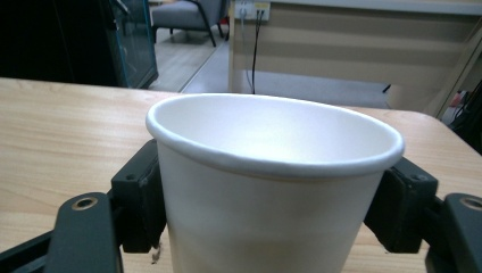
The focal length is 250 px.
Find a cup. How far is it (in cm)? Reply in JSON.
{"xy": [251, 192], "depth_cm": 5.4}
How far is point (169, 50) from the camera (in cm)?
284.2
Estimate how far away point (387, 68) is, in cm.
129.7
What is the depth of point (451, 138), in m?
0.256
